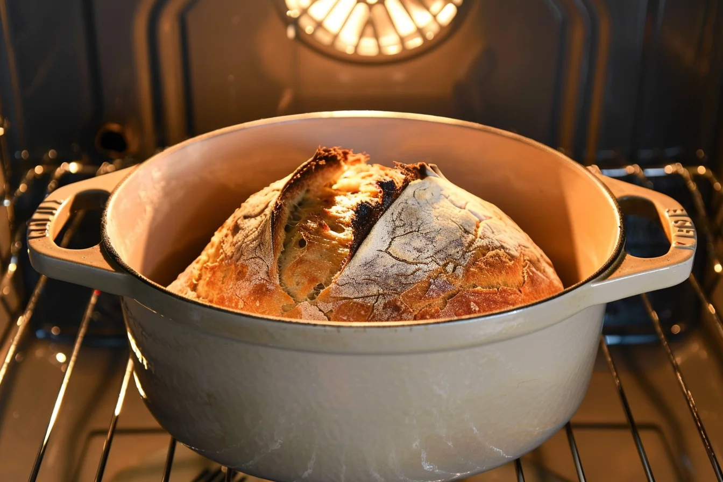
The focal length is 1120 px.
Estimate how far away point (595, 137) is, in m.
0.686
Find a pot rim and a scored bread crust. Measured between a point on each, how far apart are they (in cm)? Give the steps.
Pot rim: at (361, 114), depth ≈ 65.6 cm
Scored bread crust: at (382, 252), depth ≈ 54.9 cm
Offset in the image plane ≈ 8.0 cm
Depth offset = 65.6 − 54.9 = 10.7 cm
Total distance = √(offset in the image plane² + depth offset²) = √(8.0² + 10.7²) = 13.4 cm
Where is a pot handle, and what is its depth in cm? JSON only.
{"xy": [649, 268], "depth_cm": 50.9}
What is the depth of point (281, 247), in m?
0.565
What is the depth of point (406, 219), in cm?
56.6
